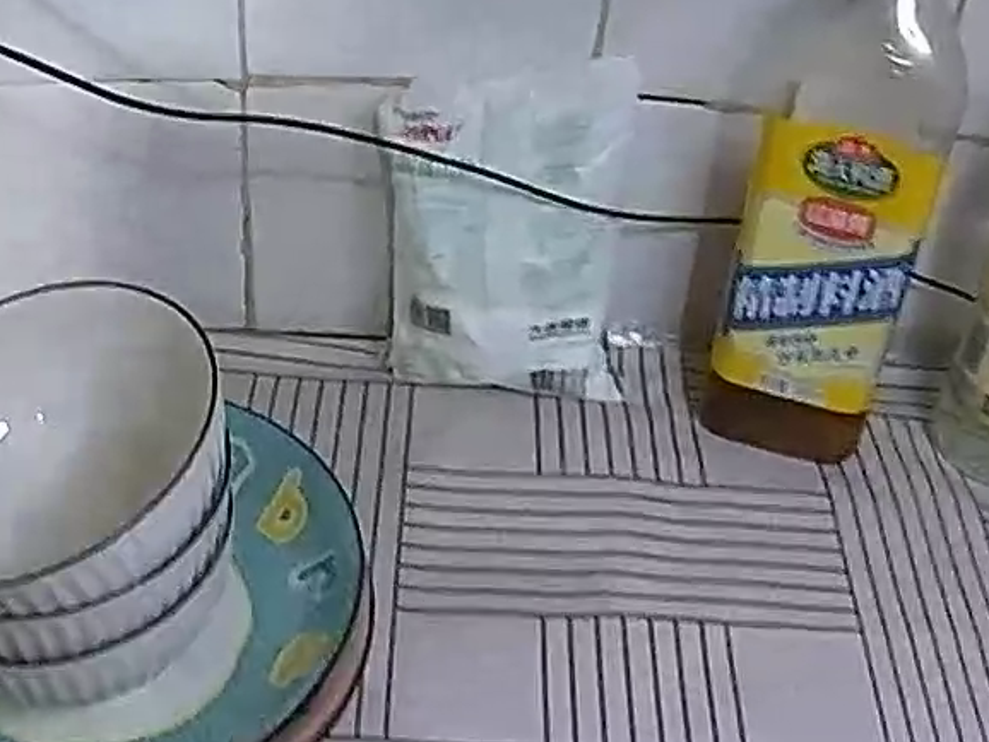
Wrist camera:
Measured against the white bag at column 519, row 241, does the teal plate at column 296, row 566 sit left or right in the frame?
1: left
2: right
1
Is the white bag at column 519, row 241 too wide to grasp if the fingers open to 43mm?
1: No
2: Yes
2
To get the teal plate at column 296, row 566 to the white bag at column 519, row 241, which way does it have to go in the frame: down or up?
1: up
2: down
1
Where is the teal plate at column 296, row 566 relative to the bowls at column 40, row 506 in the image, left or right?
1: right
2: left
1
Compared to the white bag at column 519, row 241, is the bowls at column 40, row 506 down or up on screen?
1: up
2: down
2
